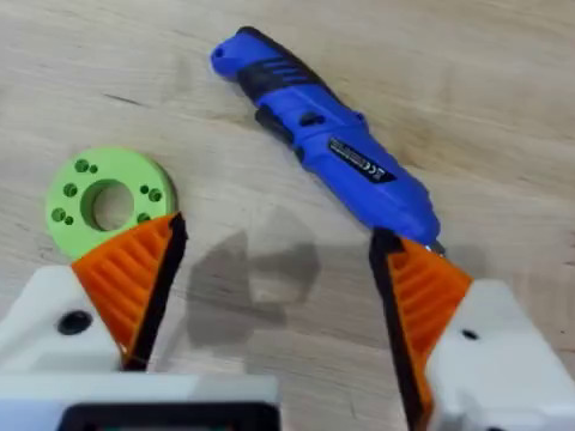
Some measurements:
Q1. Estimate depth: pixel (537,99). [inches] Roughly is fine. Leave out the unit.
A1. 14

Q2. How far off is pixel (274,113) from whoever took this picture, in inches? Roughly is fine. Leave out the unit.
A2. 12

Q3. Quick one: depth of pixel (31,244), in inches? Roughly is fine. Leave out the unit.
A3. 12

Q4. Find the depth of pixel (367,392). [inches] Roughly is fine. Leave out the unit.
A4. 12

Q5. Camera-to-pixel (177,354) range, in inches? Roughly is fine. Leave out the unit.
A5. 12

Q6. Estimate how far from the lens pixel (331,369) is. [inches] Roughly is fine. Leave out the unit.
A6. 12

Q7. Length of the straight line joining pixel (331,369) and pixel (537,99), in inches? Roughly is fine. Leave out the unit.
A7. 10

